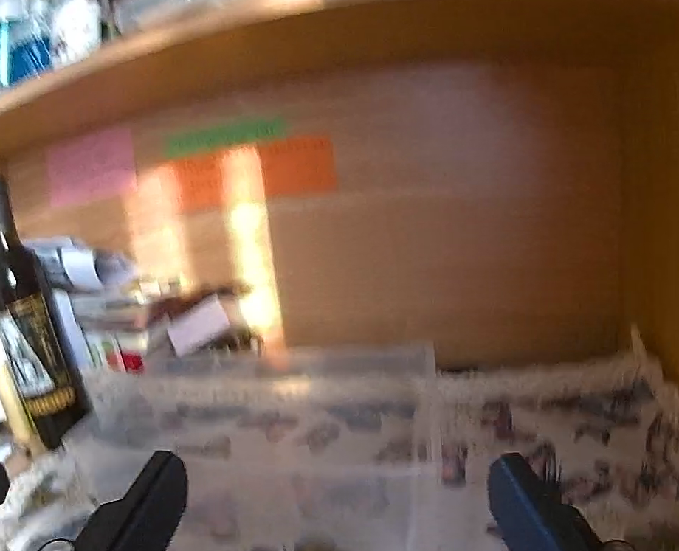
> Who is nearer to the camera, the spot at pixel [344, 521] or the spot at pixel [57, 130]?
The spot at pixel [344, 521].
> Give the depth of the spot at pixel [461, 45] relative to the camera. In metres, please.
Roughly 0.356 meters.
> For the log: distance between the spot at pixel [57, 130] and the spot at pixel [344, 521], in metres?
Roughly 0.499 meters.
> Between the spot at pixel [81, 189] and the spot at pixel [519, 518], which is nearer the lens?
The spot at pixel [519, 518].
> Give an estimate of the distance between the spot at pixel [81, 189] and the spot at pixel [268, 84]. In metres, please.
Roughly 0.273 meters.
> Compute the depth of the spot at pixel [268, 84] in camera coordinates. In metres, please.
Roughly 0.449 meters.
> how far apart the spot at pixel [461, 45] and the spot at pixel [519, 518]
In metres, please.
Roughly 0.383 meters.
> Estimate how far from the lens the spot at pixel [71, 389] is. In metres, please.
Roughly 0.393 meters.
